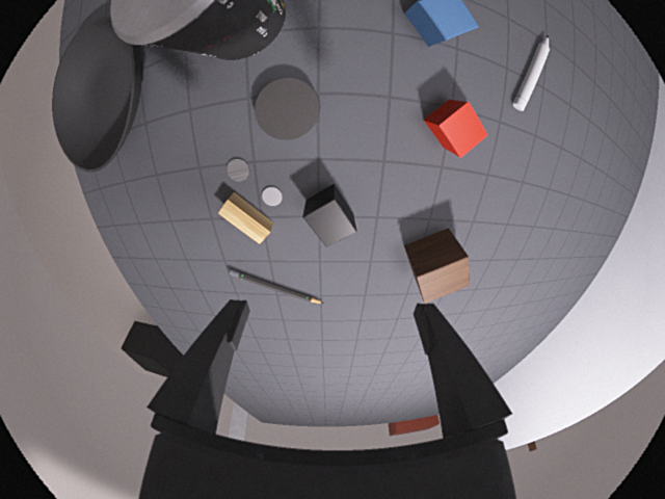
[request] I need to know whether the cap at (287, 108) is less than 34 centimeters from the hand's fingertips. Reply YES or NO.
[reply] YES
[request] Horizontal alignment with the coin at (272, 195) requires moving which way, left or right?
[reply] Confirmed: left.
[request] Need the left-right offset of the block at (246, 217) wrt the fingertips.
[reply] Approximately 8.1 centimeters to the left.
[request] How far does the arm still need to advance before the fingertips are even with the coin at (238, 169)?
[reply] Estimated 12.7 centimeters.
